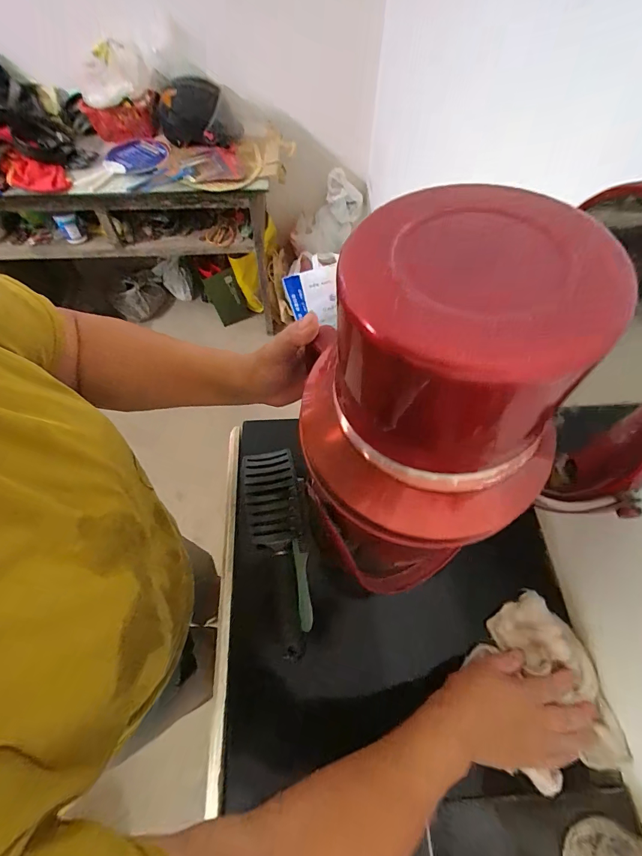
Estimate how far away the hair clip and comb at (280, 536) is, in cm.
46.1
